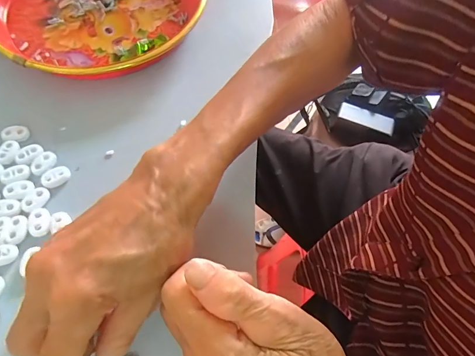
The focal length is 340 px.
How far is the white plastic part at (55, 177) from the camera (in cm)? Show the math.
Endpoints: (41, 183), (70, 171)
True size ≈ 2.6 cm
Apparent size = sqrt((70 - 41)^2 + (183 - 171)^2) = 31 px
Depth = focal length * true size / apparent size = 340 * 2.6 / 31 = 28.5 cm
